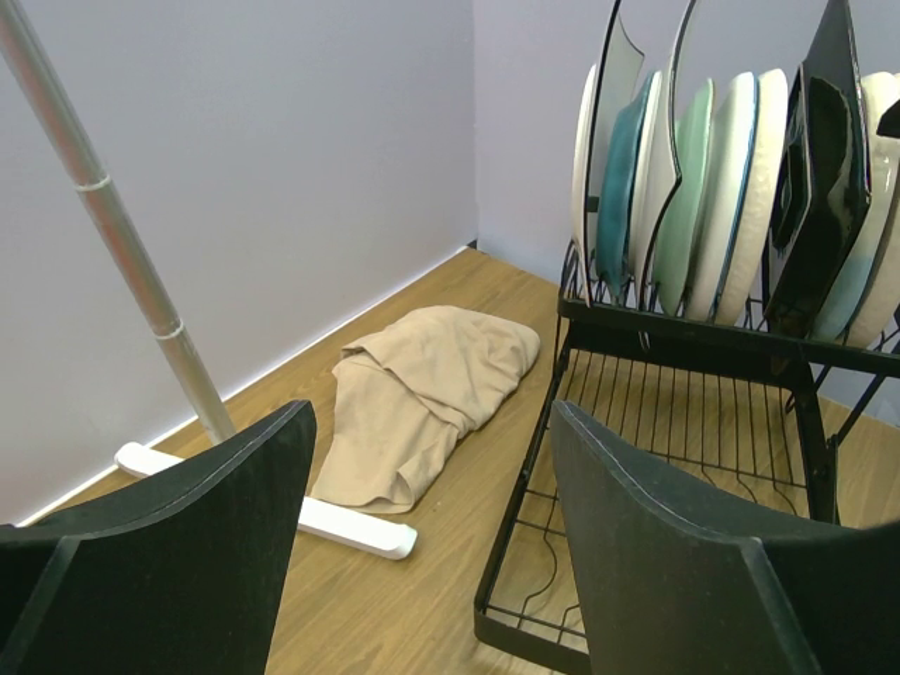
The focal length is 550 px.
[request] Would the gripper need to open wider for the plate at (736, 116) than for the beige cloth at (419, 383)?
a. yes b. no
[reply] b. no
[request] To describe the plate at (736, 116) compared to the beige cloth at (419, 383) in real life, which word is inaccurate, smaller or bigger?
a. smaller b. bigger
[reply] b. bigger
